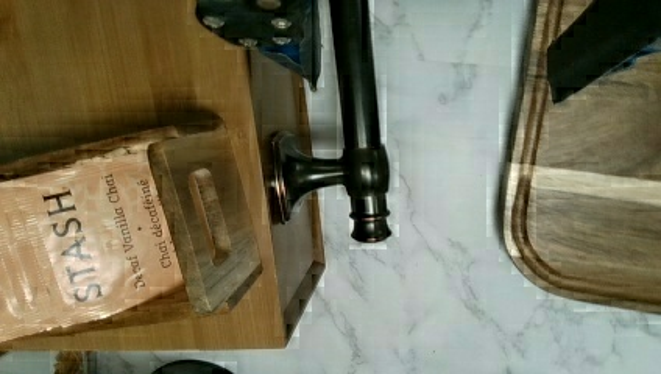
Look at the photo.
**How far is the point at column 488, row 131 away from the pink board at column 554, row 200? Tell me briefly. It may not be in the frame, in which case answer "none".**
none

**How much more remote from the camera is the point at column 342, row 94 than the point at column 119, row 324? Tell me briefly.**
Close to 6.4 centimetres.

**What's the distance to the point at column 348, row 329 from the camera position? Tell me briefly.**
The depth is 38.4 centimetres.

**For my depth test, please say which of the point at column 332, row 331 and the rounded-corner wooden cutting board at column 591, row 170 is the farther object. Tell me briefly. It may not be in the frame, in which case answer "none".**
The point at column 332, row 331 is further away.

